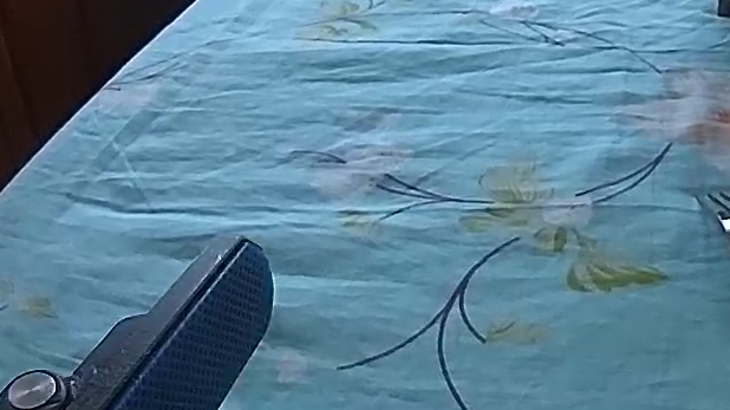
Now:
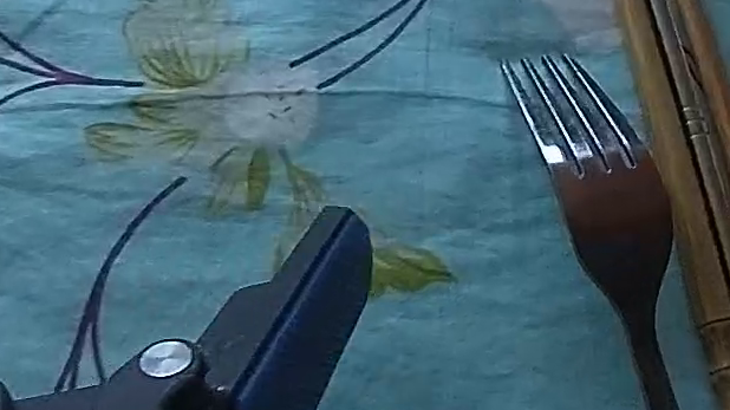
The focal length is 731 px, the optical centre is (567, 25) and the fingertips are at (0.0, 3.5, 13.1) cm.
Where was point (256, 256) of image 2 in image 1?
[560, 271]
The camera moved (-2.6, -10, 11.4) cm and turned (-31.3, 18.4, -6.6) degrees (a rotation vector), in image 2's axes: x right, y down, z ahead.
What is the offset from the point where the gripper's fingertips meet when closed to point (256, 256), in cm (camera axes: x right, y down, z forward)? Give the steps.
In image 1: (560, 271)
Lens distortion: large, but it mostly cancels out here
With the camera's turn undone = (560, 271) rotated by (31.3, -18.4, 6.6) degrees = (308, -157)
Disparity in y = -157 - 256 = -413 px
Pixels from centre = -157 - 25 = -182 px
Depth = (focal length * move down - pixels from centre * move ahead) / disparity = (731 * (-10) - (-182) * 11.4) / (-413) = (-7310 - (-2074.8)) / (-413) = -5235.2 / (-413) = 12.7 cm
Right of the camera ≈ -6.0 cm
Down from the camera ≈ 4.5 cm
From the fingertips = (right, down, depth) - fingertips = (-6.0, 4.5, 12.7) - (0.0, 3.5, 13.1) = (-6.0, 1.0, -0.4) cm
Between the fingers? no
